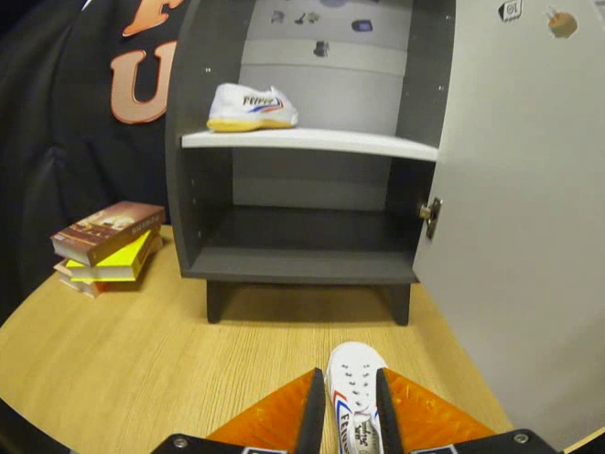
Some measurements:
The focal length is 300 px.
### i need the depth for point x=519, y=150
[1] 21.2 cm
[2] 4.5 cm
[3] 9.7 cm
1

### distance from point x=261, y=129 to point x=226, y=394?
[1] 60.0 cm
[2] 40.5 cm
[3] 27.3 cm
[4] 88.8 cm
2

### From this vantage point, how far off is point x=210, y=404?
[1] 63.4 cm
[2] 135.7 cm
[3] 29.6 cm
3

